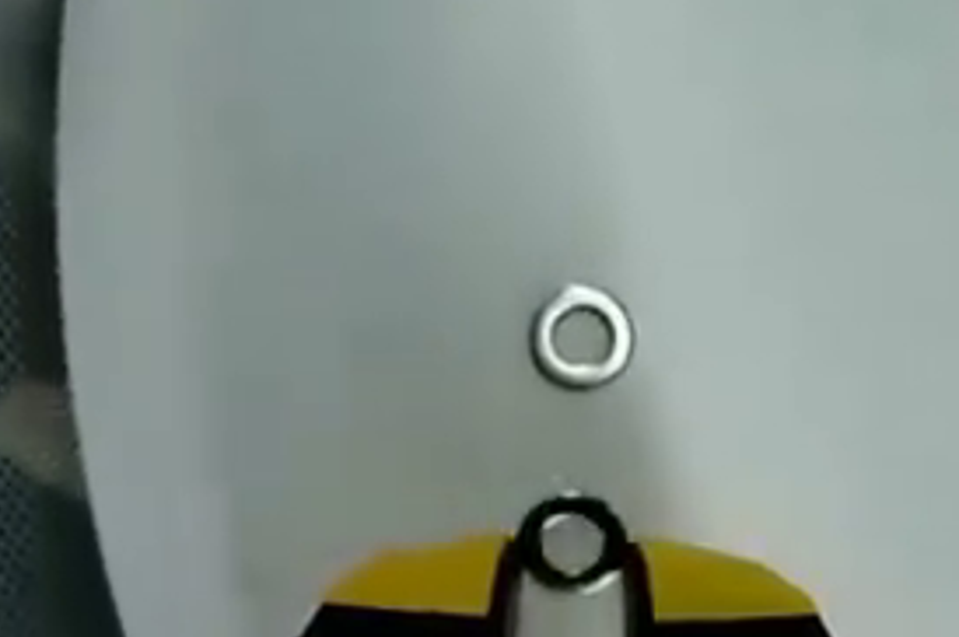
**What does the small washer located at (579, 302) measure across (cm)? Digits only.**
1.8

